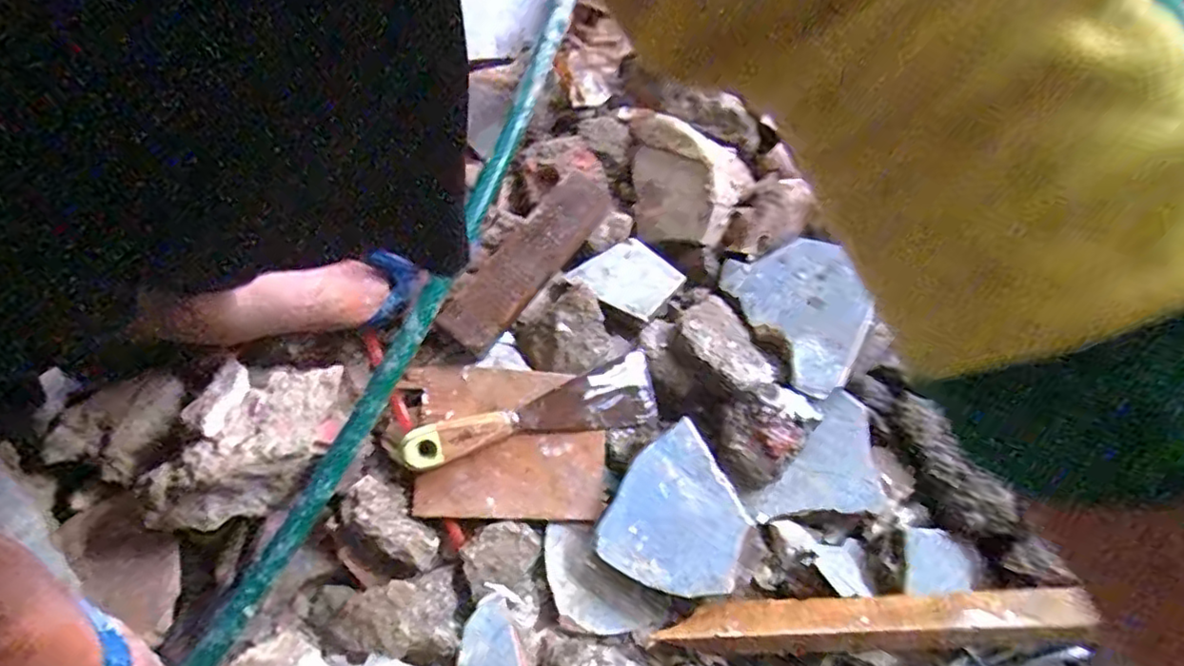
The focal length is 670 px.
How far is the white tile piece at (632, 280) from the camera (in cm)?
57.7
